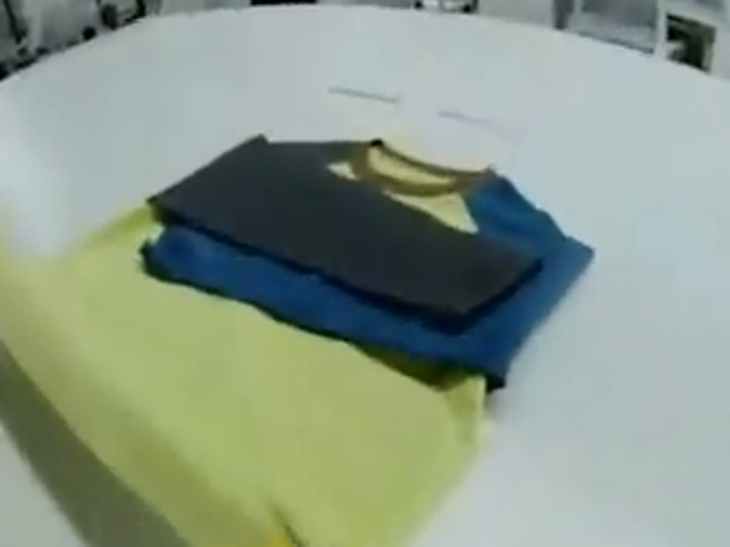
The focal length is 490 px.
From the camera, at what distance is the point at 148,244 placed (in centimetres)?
35.5

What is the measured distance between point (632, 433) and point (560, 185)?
24.2 cm

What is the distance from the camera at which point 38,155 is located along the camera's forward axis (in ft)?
1.941

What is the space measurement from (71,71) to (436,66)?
40.09 inches

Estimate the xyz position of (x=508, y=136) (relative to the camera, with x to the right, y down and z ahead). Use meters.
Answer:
(0.148, -0.139, 0.479)

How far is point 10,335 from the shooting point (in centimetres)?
22.0

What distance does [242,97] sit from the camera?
2.095 ft

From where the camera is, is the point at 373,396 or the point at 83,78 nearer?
the point at 373,396

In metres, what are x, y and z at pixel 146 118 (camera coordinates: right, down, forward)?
(-0.300, -0.227, 0.629)

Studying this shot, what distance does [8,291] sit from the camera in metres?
0.240

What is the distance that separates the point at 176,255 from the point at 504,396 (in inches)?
9.66

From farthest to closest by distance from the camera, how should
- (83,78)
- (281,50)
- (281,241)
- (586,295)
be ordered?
(83,78)
(281,50)
(281,241)
(586,295)

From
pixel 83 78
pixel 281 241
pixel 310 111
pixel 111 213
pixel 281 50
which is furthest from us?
pixel 83 78

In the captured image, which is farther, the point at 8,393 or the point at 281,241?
the point at 281,241

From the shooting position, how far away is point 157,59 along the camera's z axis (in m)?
0.968

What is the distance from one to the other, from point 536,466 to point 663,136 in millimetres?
462

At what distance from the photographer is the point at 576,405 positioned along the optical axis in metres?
0.231

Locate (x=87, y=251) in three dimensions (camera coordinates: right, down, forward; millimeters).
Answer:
(-231, -23, 371)

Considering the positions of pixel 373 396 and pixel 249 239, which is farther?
pixel 249 239

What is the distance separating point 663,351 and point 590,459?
0.093 meters

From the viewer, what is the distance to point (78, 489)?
20.1cm

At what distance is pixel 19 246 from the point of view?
393 millimetres

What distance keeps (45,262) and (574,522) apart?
1.404 ft
